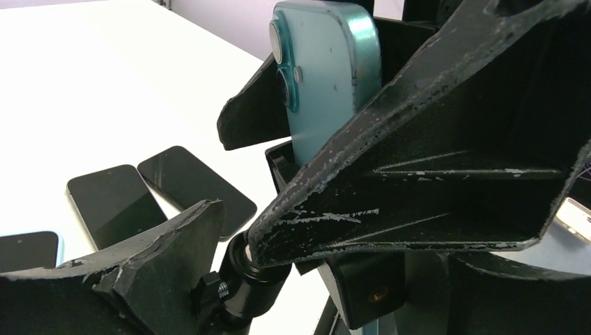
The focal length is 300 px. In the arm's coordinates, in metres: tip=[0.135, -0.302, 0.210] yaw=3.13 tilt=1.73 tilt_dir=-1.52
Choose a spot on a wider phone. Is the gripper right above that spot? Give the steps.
Wider phone: at (31, 250)
Where the gripper would land: below the picture
Gap right in the picture: about -0.187 m
Gap up in the picture: about 0.051 m
Picture right, in the arm's axes = (cos(yaw), sin(yaw)) = (cos(3.13), sin(3.13)) = (-1.000, 0.012)
Picture up, in the arm's axes = (-sin(yaw), cos(yaw)) = (-0.012, -1.000)
Move = gap right * picture right + gap up * picture up = -0.187 * (-1.000, 0.012) + 0.051 * (-0.012, -1.000) = (0.186, -0.053) m
Target = tip + move = (0.135, -0.302) + (0.186, -0.053) = (0.321, -0.355) m
Distance to move = sqrt(0.186^2 + (-0.053)^2) = 0.193 m
Lined up (within 0.02 m)? 0.193 >= 0.02, so no
